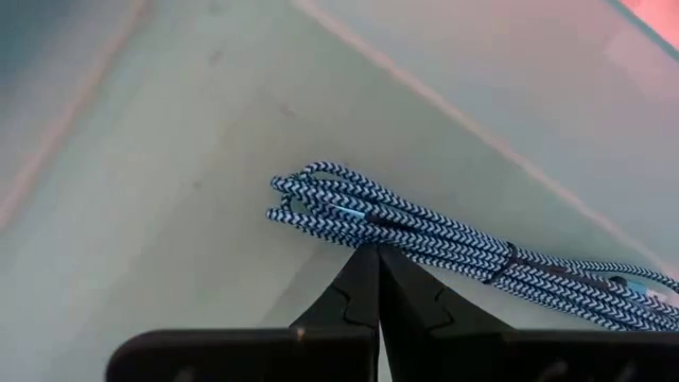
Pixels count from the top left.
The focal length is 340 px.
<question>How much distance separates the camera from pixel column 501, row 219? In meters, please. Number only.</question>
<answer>0.131</answer>
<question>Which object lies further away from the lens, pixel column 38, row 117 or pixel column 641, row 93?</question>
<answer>pixel column 641, row 93</answer>
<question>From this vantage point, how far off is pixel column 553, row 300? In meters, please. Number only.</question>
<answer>0.124</answer>
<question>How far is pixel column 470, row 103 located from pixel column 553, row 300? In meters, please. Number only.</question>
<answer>0.078</answer>
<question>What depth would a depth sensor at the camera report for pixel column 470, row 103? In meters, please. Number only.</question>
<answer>0.127</answer>
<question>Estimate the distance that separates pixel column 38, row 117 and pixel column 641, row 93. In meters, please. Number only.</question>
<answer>0.220</answer>
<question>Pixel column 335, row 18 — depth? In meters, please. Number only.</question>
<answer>0.119</answer>
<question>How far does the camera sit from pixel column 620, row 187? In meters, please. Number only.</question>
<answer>0.138</answer>
